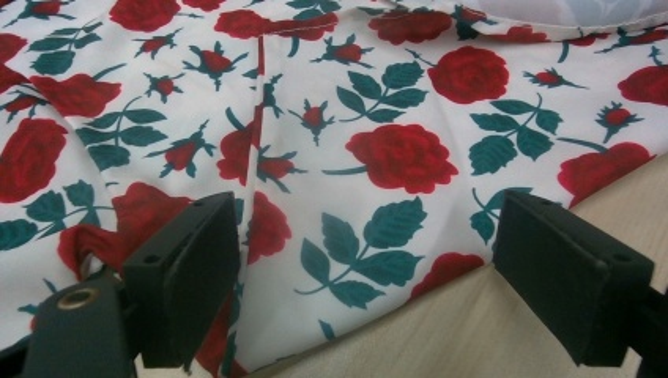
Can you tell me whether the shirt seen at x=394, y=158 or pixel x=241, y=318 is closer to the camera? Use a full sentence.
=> Comparing the shirt seen at x=394, y=158 and pixel x=241, y=318, the smaller distance from the camera belongs to pixel x=241, y=318.
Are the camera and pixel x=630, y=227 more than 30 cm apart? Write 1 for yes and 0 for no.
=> 0
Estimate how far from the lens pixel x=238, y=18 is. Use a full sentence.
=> In camera coordinates, pixel x=238, y=18 has a depth of 17.3 cm.
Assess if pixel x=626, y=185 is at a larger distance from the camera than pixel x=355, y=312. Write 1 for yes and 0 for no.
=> 1
